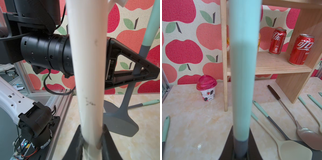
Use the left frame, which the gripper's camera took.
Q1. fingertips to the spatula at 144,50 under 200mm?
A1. yep

